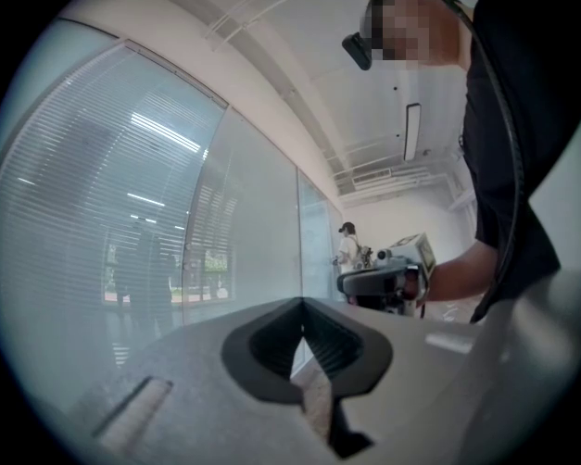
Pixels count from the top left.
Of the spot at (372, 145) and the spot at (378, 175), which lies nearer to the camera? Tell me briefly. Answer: The spot at (372, 145), by the look of it.
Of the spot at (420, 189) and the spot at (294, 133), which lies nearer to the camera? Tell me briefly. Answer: The spot at (294, 133), by the look of it.
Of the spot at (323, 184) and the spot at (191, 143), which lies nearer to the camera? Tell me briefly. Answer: The spot at (191, 143), by the look of it.
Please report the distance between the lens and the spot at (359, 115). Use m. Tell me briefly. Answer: 1.76 meters or so.
